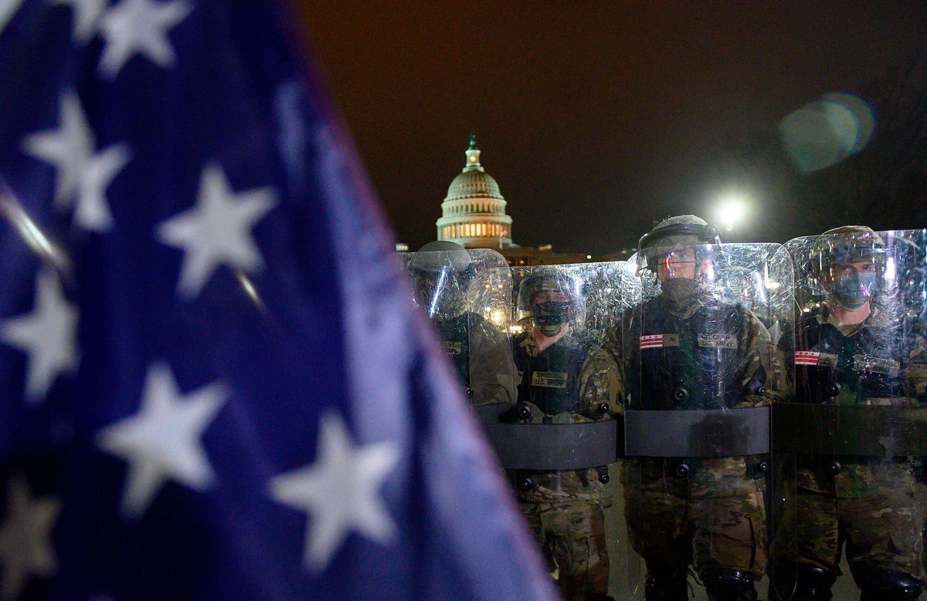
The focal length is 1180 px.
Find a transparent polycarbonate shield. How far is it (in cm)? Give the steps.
Location: (701, 407)
Endpoints: (682, 593), (718, 246)
Size in pixels = √((718 − 682)² + (593 − 246)²) = 349 px
True size ≈ 109.4 cm
Distance = focal length × true size ÷ size in pixels = 1180 × 109.4 ÷ 349 = 369.9 cm
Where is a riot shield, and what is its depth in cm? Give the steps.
Location: (470, 317)
Endpoints: (446, 252), (504, 403)
Size in pixels = √((504 − 446)² + (403 − 252)²) = 162 px
True size ≈ 57.4 cm
Distance = focal length × true size ÷ size in pixels = 1180 × 57.4 ÷ 162 = 418.1 cm
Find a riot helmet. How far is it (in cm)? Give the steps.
Location: (678, 254)
Endpoints: (672, 303), (683, 215)
Size in pixels = √((683 − 672)² + (303 − 215)²) = 89 px
True size ≈ 29.0 cm
Distance = focal length × true size ÷ size in pixels = 1180 × 29.0 ÷ 89 = 384.5 cm
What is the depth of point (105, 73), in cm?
212.3
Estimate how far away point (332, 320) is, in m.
2.062
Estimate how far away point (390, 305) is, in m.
2.073
